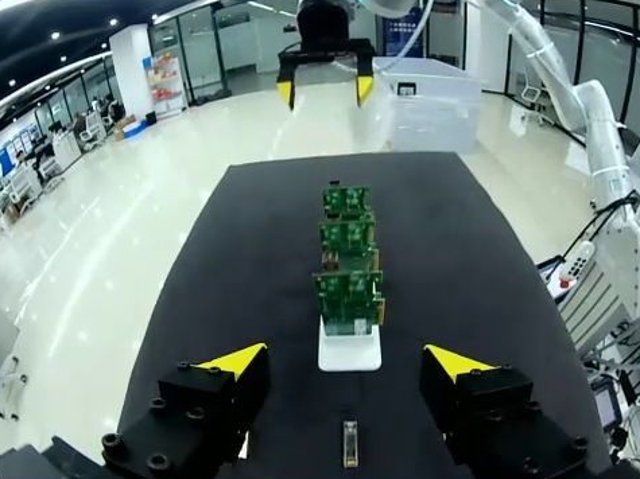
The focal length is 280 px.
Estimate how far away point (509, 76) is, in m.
4.389
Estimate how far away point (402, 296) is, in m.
0.421
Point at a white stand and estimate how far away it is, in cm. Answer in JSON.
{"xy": [340, 353], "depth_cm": 35.1}
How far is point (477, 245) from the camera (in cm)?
49.8
